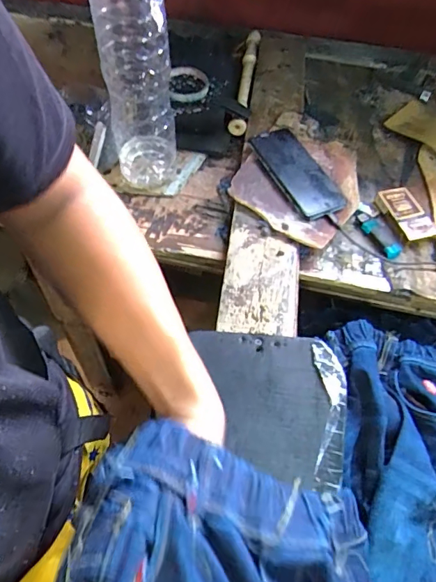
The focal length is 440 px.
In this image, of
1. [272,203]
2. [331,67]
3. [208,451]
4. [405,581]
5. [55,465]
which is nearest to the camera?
[208,451]

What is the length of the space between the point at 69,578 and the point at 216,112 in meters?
0.630

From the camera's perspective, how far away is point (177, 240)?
0.616 meters

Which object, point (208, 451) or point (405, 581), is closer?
point (208, 451)

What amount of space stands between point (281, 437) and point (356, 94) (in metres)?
0.664

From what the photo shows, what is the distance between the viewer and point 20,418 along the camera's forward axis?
1.079 ft

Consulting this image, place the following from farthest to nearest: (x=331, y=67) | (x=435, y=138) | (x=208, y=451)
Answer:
(x=331, y=67) → (x=435, y=138) → (x=208, y=451)

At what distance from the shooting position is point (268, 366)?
49.2cm

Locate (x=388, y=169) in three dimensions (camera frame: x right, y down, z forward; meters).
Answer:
(0.287, -0.204, 0.722)

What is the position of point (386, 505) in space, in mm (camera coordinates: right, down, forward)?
(183, 232, 485)

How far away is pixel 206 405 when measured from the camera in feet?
1.269

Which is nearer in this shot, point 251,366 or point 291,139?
point 251,366

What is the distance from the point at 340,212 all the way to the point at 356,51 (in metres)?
0.499

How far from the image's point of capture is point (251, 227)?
1.964 feet

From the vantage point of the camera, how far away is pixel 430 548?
0.505 metres

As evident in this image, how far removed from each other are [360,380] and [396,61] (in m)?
0.731

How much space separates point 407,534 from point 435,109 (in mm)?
727

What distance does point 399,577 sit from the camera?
48.9cm

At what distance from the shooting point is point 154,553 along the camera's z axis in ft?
1.004

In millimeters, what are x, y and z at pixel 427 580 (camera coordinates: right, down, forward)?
(231, 317, 494)

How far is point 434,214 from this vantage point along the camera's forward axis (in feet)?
2.181

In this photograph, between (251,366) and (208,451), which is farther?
(251,366)

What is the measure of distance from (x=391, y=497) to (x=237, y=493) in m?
0.230
